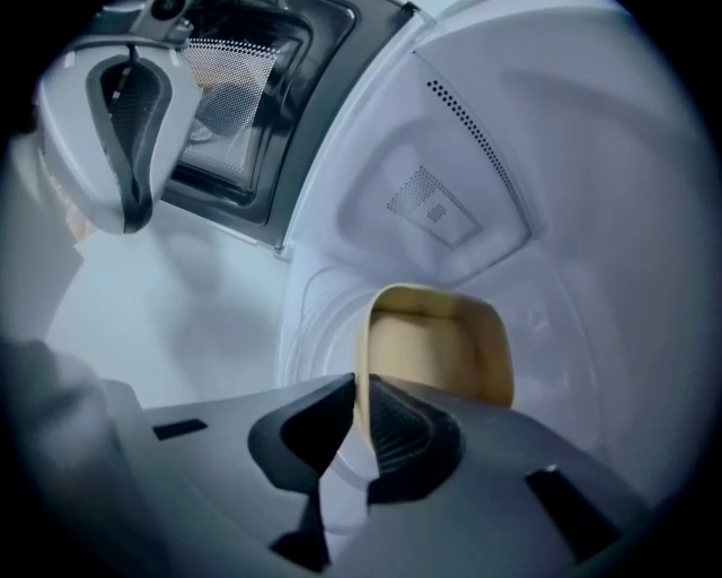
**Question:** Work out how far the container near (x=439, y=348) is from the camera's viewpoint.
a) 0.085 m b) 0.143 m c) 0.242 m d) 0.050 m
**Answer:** b

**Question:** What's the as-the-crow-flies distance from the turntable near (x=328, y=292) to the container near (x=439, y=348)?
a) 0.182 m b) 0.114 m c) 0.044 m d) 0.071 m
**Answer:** b

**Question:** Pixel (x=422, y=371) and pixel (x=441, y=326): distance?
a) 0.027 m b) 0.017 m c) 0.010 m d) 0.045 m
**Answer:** d

